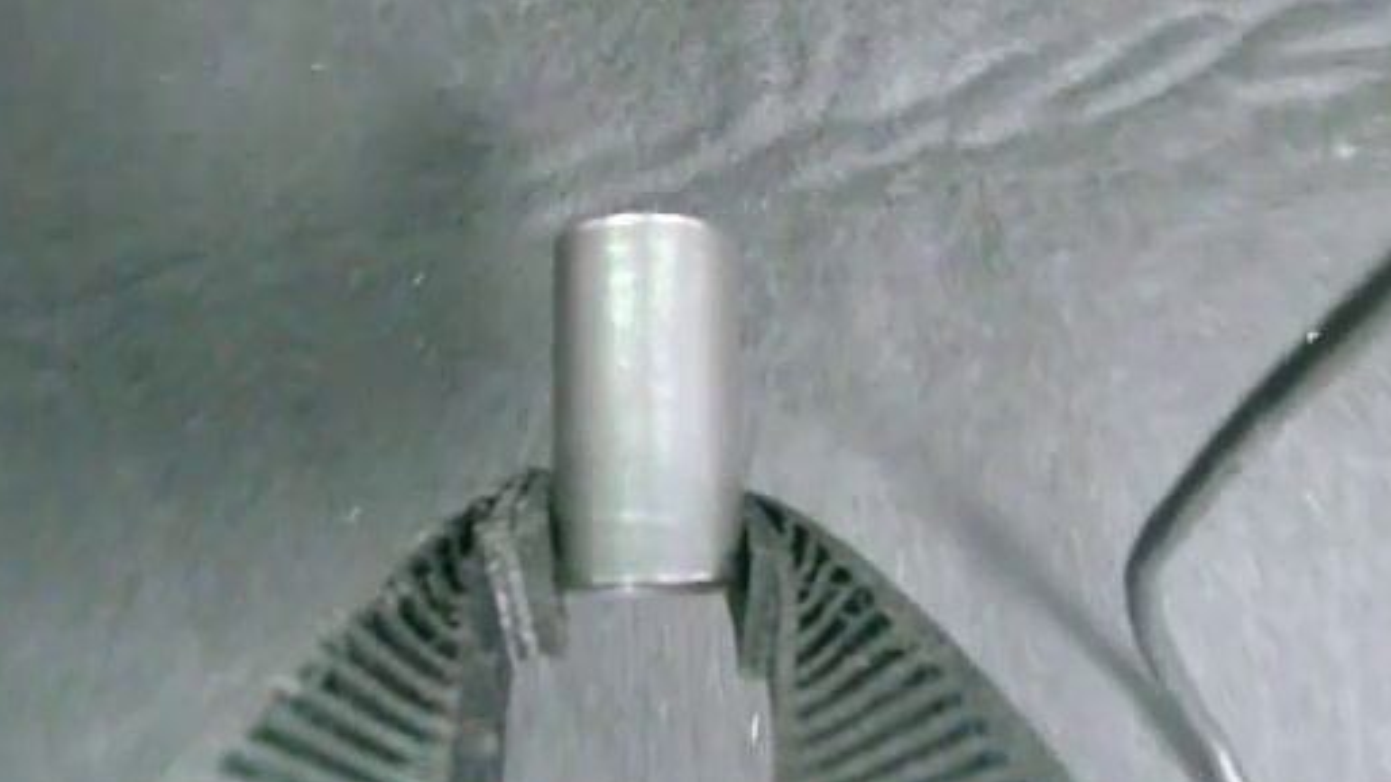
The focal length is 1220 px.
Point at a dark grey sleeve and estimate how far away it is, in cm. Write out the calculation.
Location: (645, 385)
Edges: (646, 212), (646, 588)
Size in pixels = 588 - 212 = 376 px
True size: about 3.9 cm
Distance = focal length * true size / size in pixels = 1220 * 3.9 / 376 = 12.7 cm
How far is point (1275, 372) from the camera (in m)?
0.171
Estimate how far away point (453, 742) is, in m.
0.093
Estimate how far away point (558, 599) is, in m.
0.125
